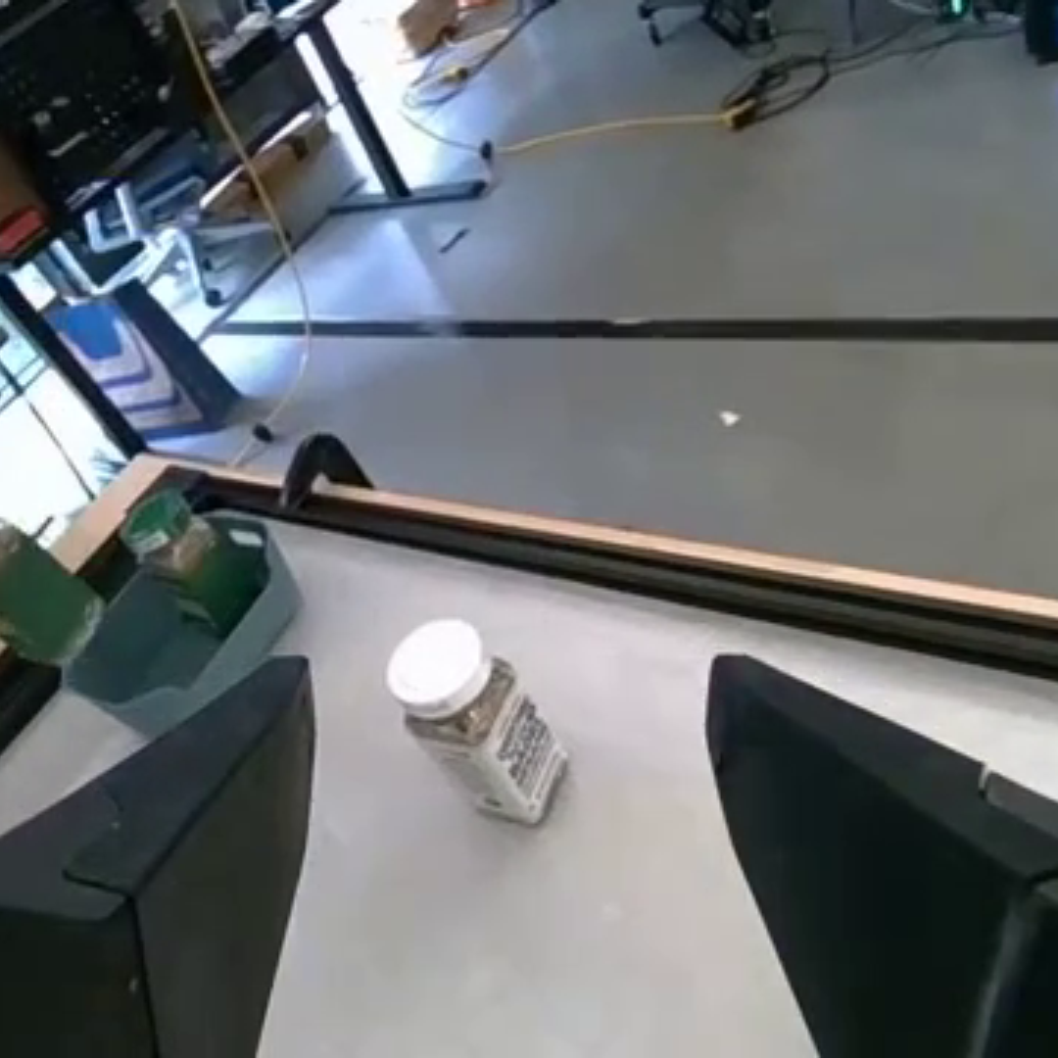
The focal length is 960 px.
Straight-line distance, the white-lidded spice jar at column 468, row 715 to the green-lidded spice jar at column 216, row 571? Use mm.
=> 275
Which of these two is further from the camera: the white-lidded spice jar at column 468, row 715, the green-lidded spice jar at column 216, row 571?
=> green-lidded spice jar
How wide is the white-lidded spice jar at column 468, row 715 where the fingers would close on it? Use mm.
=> 49
